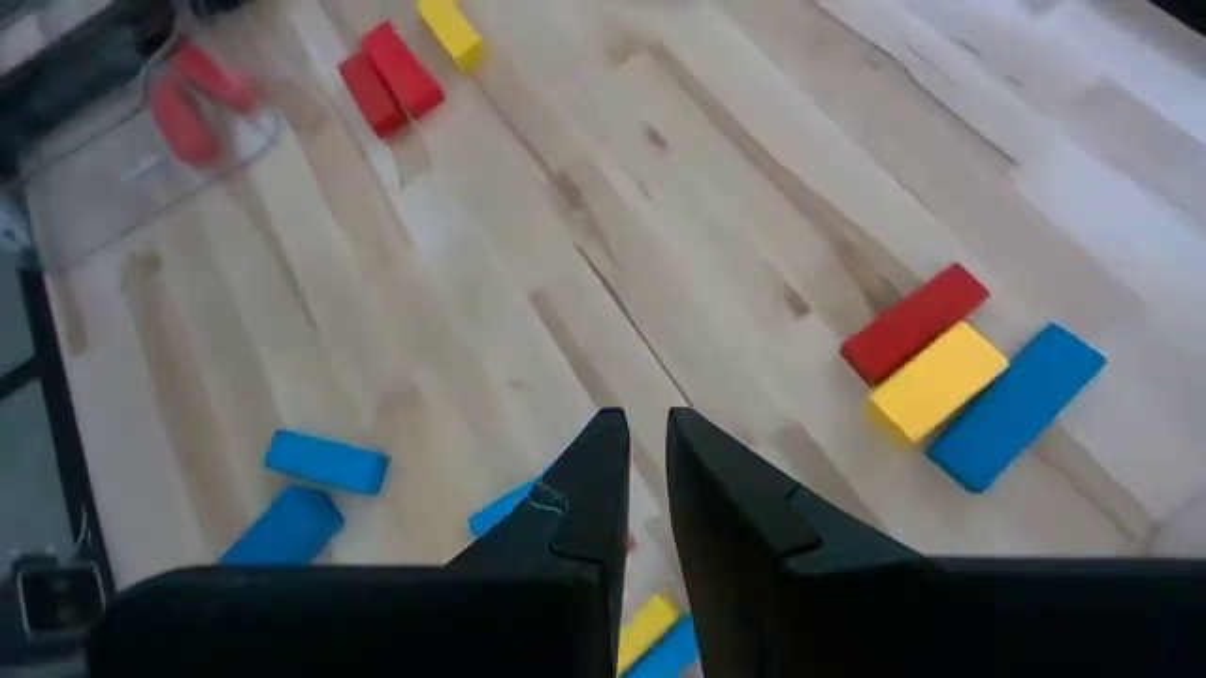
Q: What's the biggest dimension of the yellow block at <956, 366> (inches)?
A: 2.5 inches
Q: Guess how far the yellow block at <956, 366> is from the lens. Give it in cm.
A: 29.0 centimeters
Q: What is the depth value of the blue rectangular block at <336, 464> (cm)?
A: 36.2 centimeters
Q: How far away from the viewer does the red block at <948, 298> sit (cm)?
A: 31.7 centimeters
